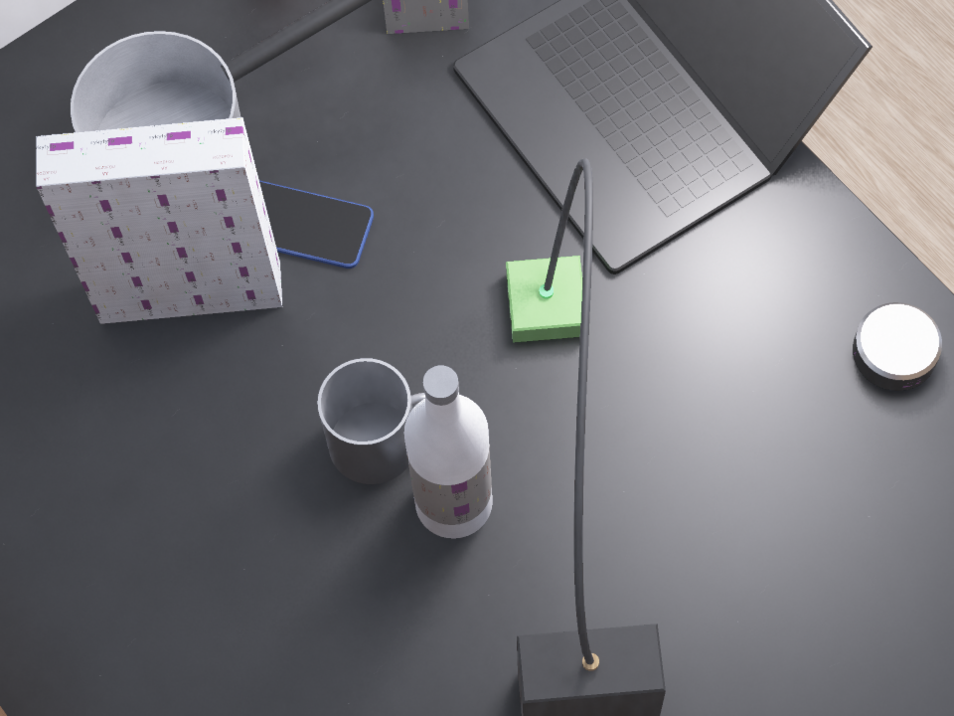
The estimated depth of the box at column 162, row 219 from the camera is 6 feet.
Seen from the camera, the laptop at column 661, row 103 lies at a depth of 7 feet.
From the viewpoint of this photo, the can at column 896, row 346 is 7 feet away.
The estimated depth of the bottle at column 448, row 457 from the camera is 6 feet.
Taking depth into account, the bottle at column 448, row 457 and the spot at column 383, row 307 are 1 foot apart.
